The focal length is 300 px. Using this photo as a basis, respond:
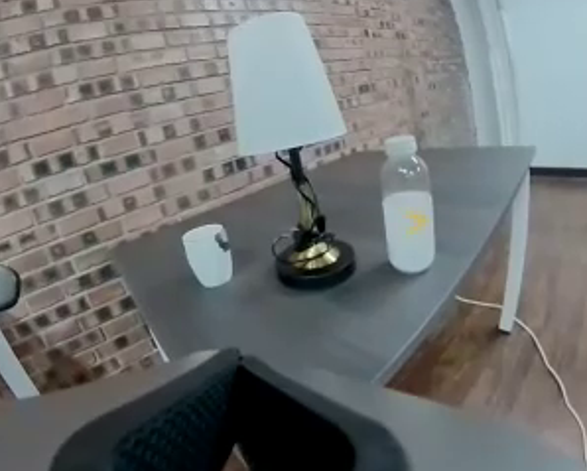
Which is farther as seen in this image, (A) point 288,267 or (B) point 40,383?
(B) point 40,383

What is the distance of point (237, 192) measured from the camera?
1054 millimetres

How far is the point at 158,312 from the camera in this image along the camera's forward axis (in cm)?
44.3

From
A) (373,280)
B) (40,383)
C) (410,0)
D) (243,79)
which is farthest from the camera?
(410,0)

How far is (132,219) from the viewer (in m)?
0.822

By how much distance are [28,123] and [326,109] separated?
79.4 centimetres

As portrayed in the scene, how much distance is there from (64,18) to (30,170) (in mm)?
466

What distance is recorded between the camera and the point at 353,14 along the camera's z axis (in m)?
1.337

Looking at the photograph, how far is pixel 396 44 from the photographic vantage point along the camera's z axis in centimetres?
162.6

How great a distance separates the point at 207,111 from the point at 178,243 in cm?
48.6

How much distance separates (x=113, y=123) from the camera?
0.725m

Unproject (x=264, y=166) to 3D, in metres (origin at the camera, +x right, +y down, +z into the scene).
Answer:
(-0.106, -0.265, 1.115)

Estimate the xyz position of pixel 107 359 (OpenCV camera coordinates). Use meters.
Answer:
(-0.595, 0.432, 0.834)

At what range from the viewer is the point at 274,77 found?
33.5cm

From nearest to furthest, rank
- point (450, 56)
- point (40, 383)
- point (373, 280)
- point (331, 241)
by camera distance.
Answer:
point (373, 280) → point (331, 241) → point (40, 383) → point (450, 56)

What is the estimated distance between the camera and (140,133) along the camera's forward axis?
2.582ft

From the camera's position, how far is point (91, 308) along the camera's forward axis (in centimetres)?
77.7

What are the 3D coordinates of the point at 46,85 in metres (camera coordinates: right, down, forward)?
(-0.670, -0.408, 0.573)

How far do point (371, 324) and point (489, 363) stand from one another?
1.073m

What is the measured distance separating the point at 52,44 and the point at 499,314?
6.548 ft

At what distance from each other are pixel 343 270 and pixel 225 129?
74.7 centimetres

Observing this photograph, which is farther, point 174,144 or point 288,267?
point 174,144

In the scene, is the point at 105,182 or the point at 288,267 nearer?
the point at 288,267
